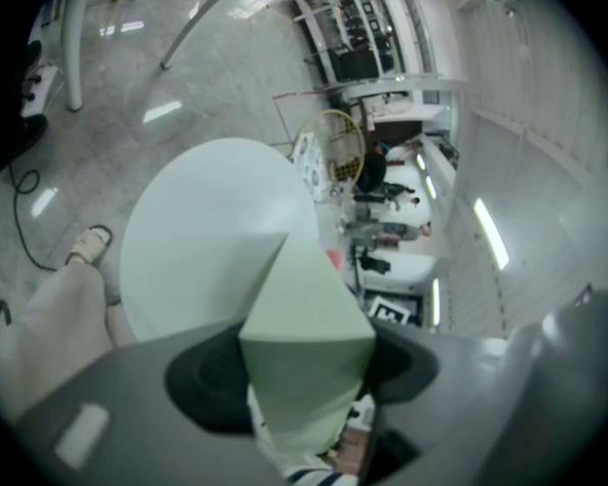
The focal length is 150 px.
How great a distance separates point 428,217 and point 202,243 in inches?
221.67

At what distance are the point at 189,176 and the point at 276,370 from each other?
9.55 inches

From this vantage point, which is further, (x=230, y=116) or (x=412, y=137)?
(x=412, y=137)

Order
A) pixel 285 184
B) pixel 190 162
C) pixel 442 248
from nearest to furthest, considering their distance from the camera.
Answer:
pixel 190 162 → pixel 285 184 → pixel 442 248

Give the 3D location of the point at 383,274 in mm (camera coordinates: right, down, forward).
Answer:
(2250, 909, 4063)

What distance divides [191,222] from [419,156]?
24.181 feet

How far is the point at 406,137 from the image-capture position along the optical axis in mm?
4429

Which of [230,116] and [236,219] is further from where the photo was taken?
[230,116]

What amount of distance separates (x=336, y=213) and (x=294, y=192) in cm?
270.2

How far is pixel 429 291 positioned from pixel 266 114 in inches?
253.88

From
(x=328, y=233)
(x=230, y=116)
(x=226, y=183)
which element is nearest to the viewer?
(x=226, y=183)

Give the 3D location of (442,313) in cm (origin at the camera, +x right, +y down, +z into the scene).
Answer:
(396.1, 205.9, 334.4)

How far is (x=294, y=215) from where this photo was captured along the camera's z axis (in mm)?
402

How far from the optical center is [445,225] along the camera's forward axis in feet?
11.908

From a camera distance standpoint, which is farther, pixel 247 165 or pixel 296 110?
pixel 296 110

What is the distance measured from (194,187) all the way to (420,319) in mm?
6507

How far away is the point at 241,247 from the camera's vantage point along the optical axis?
0.873 feet

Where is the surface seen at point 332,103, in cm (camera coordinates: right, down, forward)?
(56.1, -279.8, 243.8)

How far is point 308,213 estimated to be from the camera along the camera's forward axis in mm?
469

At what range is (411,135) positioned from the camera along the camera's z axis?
4.357 meters

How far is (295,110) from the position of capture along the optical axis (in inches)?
59.82

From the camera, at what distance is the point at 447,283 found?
11.922ft

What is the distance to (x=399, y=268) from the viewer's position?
4.319 metres
